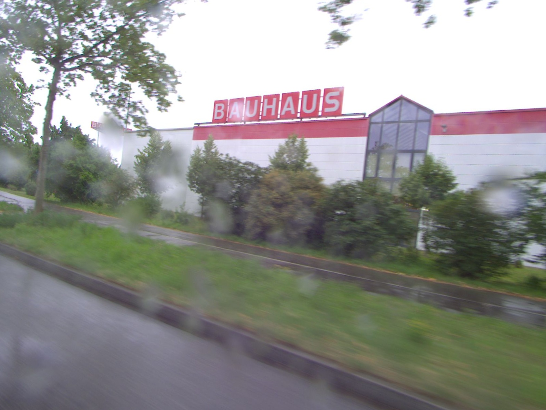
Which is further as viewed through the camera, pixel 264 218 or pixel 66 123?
pixel 66 123

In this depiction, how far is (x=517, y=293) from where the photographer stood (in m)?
9.36

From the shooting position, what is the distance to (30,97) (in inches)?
920

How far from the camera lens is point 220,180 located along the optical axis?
1514 centimetres

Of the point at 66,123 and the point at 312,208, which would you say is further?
the point at 66,123

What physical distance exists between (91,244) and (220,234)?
724cm

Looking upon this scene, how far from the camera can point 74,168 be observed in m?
22.7

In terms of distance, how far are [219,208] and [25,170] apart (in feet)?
147

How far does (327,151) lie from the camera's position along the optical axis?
89.4ft

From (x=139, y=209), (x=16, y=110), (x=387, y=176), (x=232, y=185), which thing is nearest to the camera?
(x=232, y=185)

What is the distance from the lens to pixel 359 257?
12618 millimetres

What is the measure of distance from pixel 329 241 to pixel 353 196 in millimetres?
1950

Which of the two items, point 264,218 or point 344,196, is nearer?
point 344,196

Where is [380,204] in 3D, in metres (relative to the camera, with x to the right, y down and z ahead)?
(3.75, -0.01, 12.08)

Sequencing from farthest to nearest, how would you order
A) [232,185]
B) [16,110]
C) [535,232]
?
[16,110] > [232,185] > [535,232]

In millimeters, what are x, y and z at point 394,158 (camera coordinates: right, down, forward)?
(8684, -3229, 24765)

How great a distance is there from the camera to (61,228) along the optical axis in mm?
10100

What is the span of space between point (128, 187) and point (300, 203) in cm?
1308

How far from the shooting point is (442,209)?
11322 millimetres

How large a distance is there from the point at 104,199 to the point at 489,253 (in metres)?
22.5

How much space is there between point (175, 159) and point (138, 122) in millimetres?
23422

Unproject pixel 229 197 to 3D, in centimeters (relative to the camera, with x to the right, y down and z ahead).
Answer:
(-200, -31, 1521)

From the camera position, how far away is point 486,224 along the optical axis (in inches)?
421
